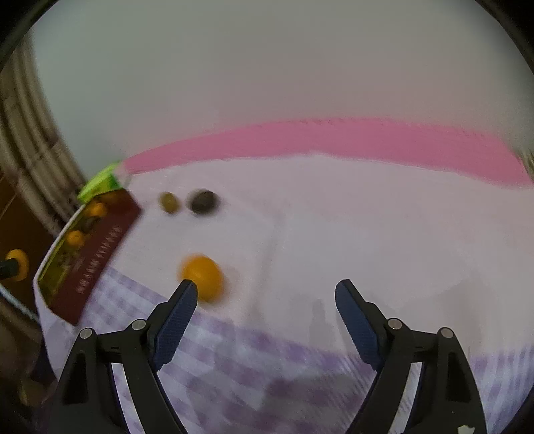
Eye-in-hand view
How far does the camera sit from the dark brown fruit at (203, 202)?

9.3 in

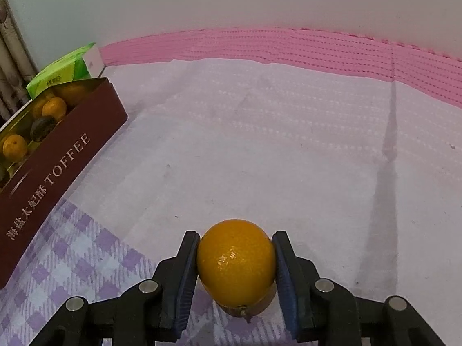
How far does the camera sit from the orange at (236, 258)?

3.7 in

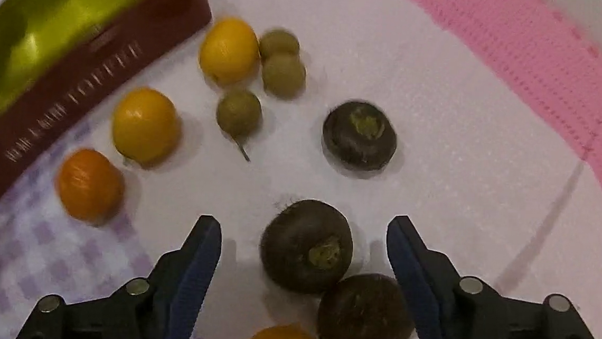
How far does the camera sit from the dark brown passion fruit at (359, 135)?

6.2 in

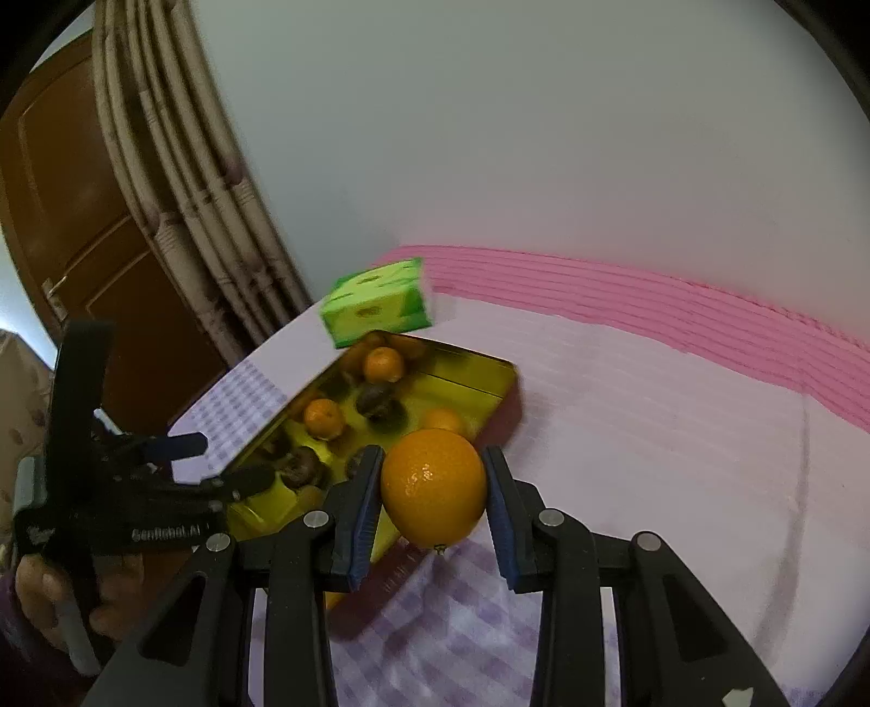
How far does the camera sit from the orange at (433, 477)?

3.7 in

